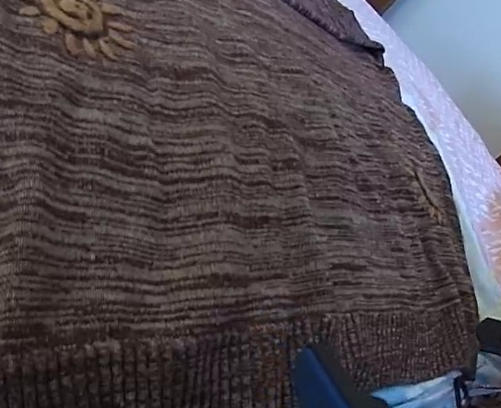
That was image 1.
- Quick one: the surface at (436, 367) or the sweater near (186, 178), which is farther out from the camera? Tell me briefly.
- The surface at (436, 367) is further.
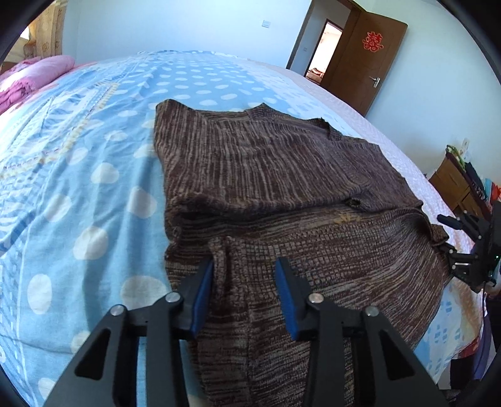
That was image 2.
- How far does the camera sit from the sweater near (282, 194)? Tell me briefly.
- It's 16.2 cm away.
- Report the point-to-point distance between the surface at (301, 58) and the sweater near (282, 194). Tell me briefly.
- roughly 450.1 cm
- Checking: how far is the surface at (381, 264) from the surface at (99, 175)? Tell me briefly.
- Looks like 27.3 cm.
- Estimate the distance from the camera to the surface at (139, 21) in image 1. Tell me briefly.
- 20.1 cm.
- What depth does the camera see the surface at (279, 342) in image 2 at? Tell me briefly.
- 9.5 cm from the camera.
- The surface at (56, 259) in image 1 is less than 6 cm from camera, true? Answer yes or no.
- No.
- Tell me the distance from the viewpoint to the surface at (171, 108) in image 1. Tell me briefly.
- It's roughly 18.2 cm from the lens.
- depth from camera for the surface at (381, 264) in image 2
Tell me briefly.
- About 14.4 cm.
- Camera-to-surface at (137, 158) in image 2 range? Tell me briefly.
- It's roughly 16.1 cm from the lens.
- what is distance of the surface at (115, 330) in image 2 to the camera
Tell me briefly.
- Around 5.2 cm.
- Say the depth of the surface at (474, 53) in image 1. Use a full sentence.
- The camera is 212.6 cm from the surface at (474, 53) in image 1.
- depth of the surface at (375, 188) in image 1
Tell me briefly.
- Its depth is about 28.4 cm.
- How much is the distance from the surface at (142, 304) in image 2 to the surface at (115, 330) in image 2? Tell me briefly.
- It's about 3.9 cm.
